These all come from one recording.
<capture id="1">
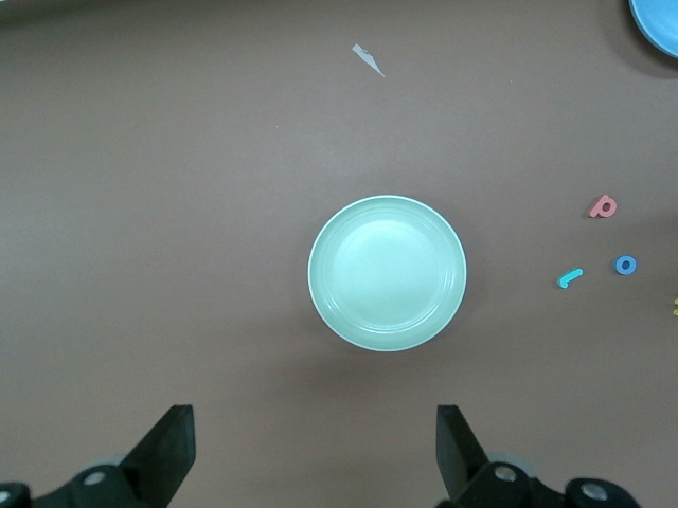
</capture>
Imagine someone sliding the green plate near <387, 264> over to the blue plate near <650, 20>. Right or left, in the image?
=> Right.
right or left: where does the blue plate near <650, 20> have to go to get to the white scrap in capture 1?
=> Left.
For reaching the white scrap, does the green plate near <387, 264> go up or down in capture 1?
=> Up.
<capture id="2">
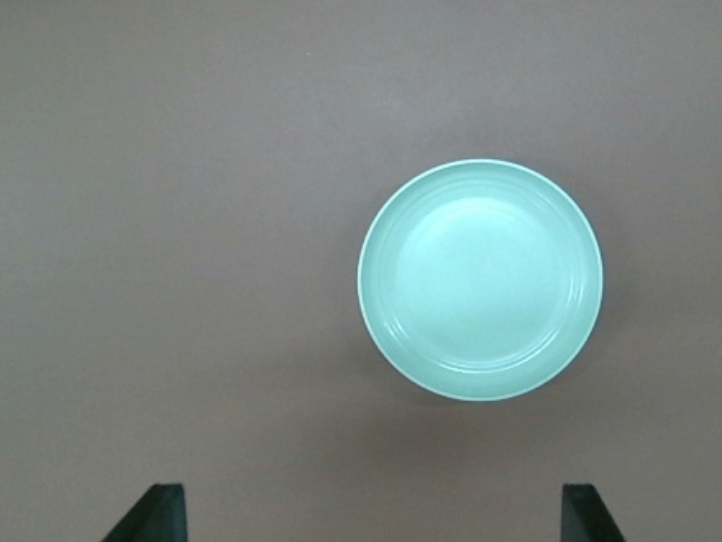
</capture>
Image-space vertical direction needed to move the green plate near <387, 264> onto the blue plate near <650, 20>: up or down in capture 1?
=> Up.
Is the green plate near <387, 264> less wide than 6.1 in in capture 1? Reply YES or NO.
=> NO.
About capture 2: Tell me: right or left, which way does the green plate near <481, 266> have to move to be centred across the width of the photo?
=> Left.
